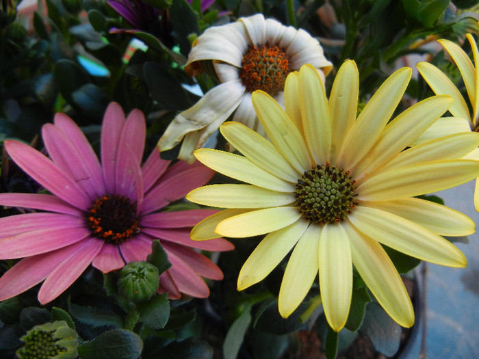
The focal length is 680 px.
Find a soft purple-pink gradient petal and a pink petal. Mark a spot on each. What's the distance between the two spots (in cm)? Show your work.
Soft purple-pink gradient petal: pixel (47, 174), depth: about 17.2 cm
Pink petal: pixel (188, 241), depth: about 17.0 cm
Gap across the image: about 4.0 cm
Depth gap = 17.2 - 17.0 = 0.2 cm
Distance = sqrt(gap across the image^2 + depth gap^2) = sqrt(4.0^2 + 0.2^2) = 4.0 cm
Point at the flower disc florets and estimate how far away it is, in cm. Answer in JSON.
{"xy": [325, 194], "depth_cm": 16.0}
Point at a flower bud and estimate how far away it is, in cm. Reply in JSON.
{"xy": [49, 342], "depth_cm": 14.8}
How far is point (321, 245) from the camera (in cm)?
14.8
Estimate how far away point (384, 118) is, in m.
0.147
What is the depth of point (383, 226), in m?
0.143
